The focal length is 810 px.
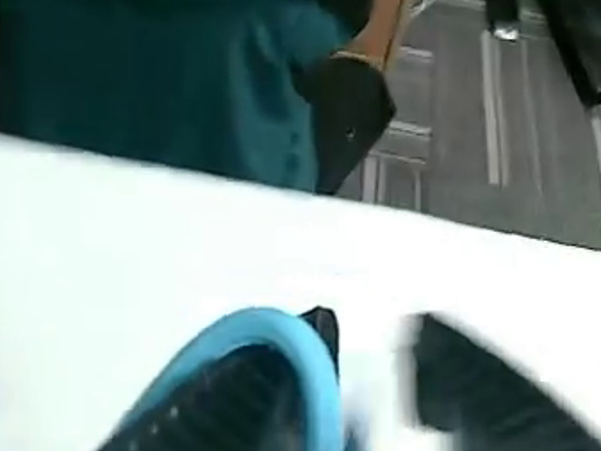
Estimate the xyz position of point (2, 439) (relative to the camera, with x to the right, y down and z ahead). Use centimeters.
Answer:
(-13.5, 9.7, 38.4)

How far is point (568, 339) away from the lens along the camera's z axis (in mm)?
454

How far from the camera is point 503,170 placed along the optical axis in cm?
165.6

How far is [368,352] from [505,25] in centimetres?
169.5

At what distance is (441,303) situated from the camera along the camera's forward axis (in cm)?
45.7

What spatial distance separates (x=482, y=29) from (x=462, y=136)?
38.8 cm

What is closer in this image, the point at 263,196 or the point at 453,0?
the point at 263,196

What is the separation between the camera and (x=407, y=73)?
1795 millimetres

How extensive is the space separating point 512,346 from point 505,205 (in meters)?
1.190

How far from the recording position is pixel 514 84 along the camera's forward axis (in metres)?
1.825

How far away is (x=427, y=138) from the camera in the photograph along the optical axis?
1.681 meters

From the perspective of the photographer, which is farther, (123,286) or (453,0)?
(453,0)

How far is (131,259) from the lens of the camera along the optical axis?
45.0 centimetres

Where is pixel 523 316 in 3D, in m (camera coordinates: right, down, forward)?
(0.128, 0.052, 0.459)

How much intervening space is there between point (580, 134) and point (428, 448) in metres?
1.490

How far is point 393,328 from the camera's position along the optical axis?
0.444 meters
